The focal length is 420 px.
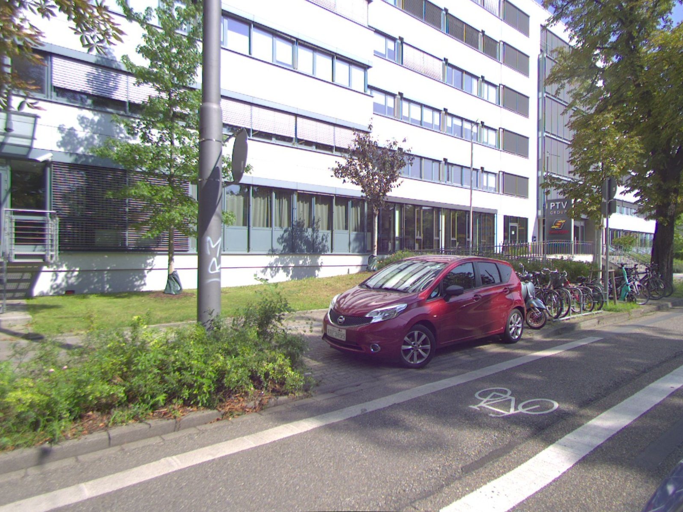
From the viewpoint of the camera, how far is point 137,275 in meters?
14.2

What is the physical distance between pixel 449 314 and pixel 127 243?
11.8 metres

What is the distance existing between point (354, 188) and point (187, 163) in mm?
8670

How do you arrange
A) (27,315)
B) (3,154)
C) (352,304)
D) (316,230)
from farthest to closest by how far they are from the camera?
(316,230) → (3,154) → (27,315) → (352,304)

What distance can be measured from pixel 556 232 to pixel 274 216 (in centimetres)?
2486

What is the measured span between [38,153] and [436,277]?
12.2m

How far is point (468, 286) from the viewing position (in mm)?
6953

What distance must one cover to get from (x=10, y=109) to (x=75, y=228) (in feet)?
34.4

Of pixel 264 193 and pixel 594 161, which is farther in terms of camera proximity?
pixel 264 193

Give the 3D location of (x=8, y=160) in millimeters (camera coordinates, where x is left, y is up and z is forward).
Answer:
(9321, 2574, 12135)

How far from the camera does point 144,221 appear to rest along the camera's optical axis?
12.2 m

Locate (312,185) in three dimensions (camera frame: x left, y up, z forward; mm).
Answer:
(1219, 2908, 18169)

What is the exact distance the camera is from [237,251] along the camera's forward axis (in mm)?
16150

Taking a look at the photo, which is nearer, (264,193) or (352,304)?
(352,304)

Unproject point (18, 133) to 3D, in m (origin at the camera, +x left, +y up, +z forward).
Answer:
(9.00, 3.28, 12.05)

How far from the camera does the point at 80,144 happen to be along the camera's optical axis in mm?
13014

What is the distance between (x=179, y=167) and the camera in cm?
1229

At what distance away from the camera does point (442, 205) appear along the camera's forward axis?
25988 mm

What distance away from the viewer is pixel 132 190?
1054 cm

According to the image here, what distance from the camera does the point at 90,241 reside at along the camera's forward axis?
13368mm

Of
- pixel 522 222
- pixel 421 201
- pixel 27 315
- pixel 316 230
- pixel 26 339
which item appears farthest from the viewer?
pixel 522 222

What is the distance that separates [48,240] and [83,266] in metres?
1.14

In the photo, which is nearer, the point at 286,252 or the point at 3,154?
the point at 3,154
